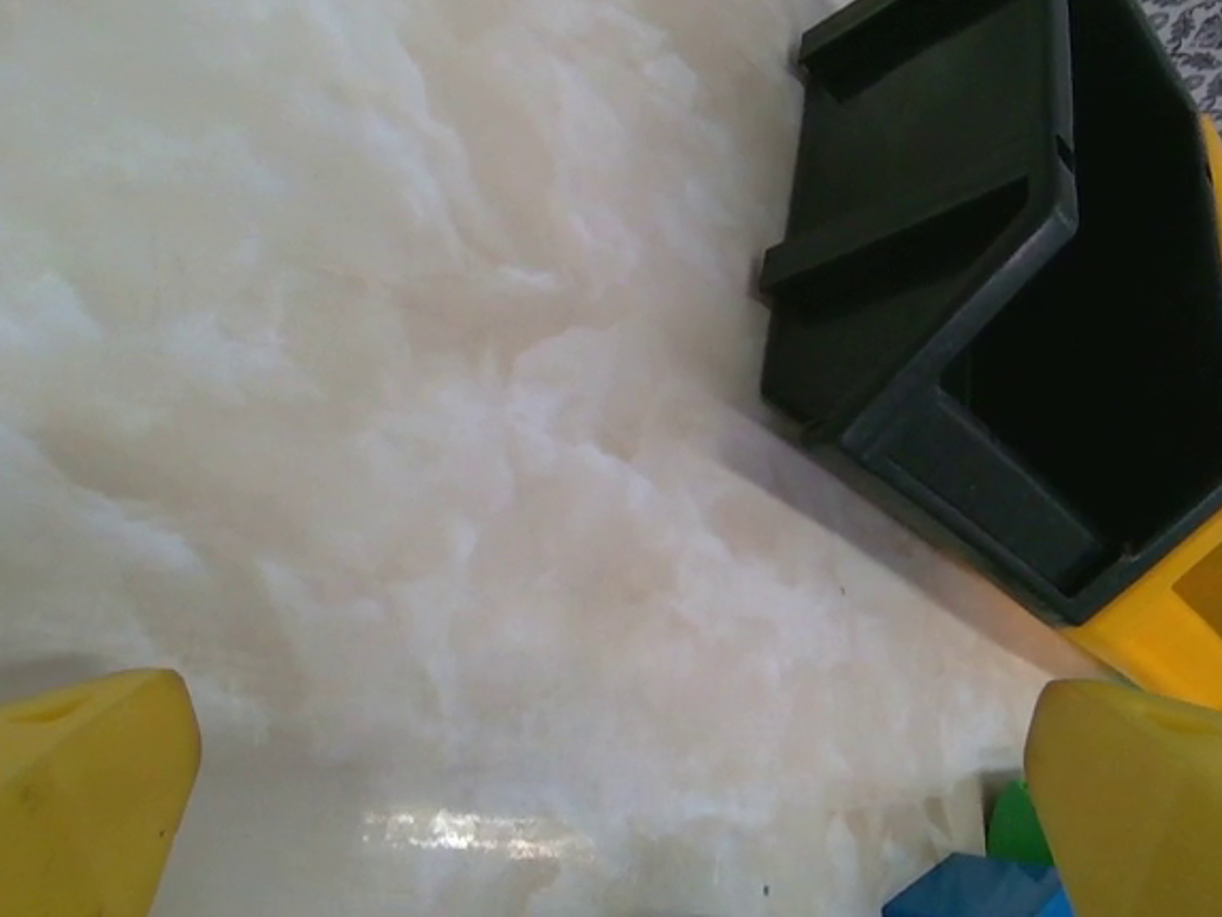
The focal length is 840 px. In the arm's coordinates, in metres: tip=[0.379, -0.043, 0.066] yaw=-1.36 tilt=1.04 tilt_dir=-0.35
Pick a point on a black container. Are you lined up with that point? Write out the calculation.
Black container: at (1005, 350)
Where the gripper would land if it went straight down: (382, 720)
Error right in the picture ≈ 0.204 m
Error up in the picture ≈ 0.120 m
Picture right, in the arm's axes = (cos(yaw), sin(yaw)) = (cos(-1.36), sin(-1.36)) = (0.209, -0.978)
Picture up, in the arm's axes = (-sin(yaw), cos(yaw)) = (0.978, 0.209)
Move = error right · picture right + error up · picture up = 0.204 · (0.209, -0.978) + 0.120 · (0.978, 0.209) = (0.160, -0.174) m
Goal = tip + move = (0.379, -0.043) + (0.160, -0.174) = (0.539, -0.217) m
Length of the move = √(0.160² + (-0.174)²) = 0.236 m
Lined up (within 0.02 m)? 0.236 ≥ 0.02, so no
